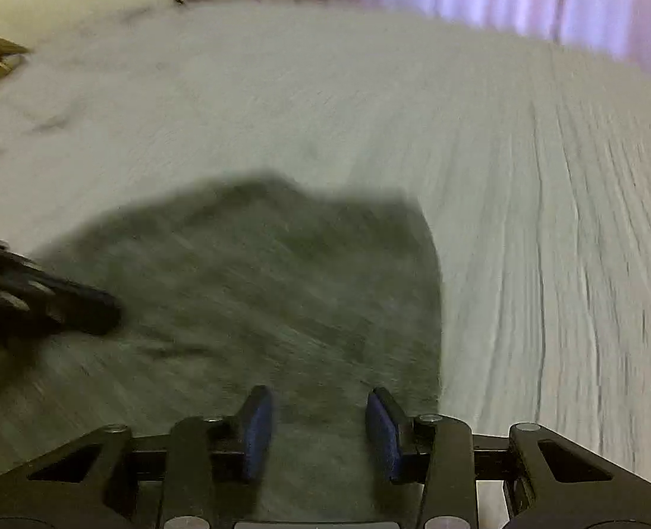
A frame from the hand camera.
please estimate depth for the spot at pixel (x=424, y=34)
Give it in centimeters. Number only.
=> 82.0
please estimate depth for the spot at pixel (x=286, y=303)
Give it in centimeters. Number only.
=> 16.0
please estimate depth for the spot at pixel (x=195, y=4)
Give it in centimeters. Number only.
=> 111.3
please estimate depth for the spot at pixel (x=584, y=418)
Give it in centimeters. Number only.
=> 16.4
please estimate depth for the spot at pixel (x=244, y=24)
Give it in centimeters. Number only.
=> 85.6
